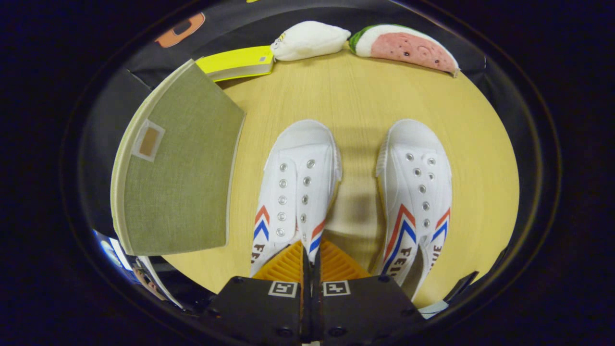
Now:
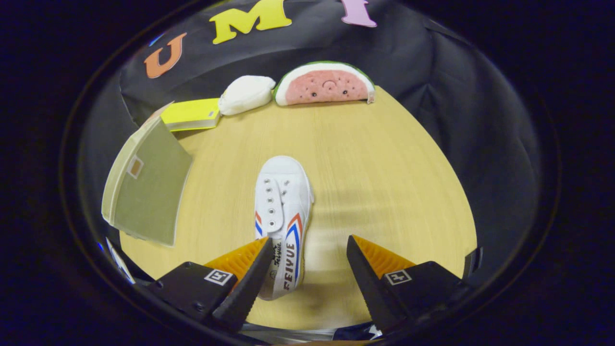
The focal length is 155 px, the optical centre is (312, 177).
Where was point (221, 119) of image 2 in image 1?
[276, 65]
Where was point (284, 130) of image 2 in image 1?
[382, 86]
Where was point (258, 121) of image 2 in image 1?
[339, 69]
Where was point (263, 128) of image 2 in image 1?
[351, 78]
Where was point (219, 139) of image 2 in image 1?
[283, 86]
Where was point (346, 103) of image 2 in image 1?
[433, 71]
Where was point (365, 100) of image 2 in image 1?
[450, 73]
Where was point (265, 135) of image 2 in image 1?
[360, 88]
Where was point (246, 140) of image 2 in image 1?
[332, 90]
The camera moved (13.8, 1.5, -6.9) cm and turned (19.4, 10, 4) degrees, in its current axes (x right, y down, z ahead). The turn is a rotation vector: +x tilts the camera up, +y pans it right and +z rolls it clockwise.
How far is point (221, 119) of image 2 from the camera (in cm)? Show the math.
In image 1: (276, 65)
Lens distortion: too large to triangulate
Depth ≈ 41.8 cm
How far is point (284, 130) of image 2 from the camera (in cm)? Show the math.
In image 1: (382, 86)
Lens distortion: too large to triangulate
Depth ≈ 34.5 cm
